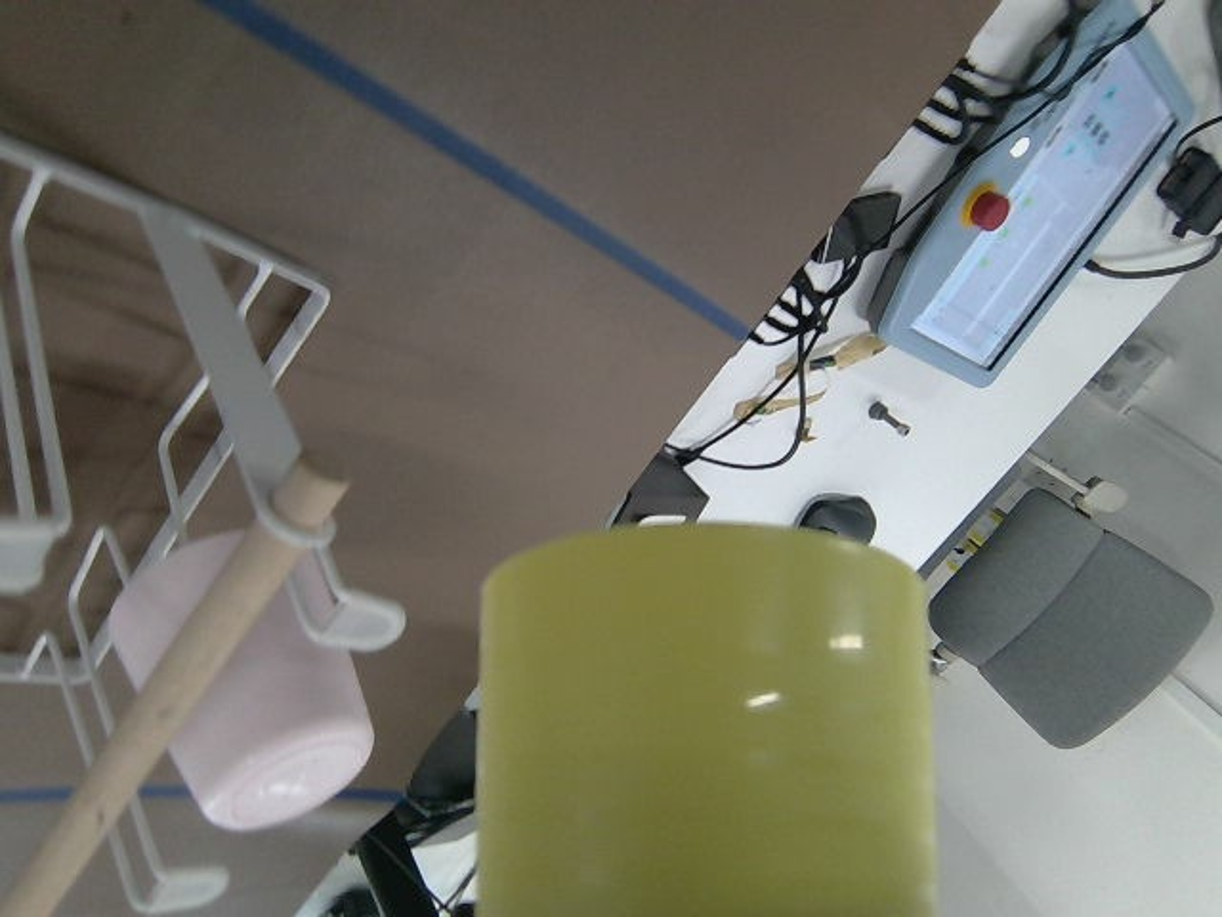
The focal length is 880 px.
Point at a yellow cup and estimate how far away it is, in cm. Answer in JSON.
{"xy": [707, 692], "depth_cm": 11.2}
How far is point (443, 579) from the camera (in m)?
0.514
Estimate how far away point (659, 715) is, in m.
0.113
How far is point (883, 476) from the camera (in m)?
0.923
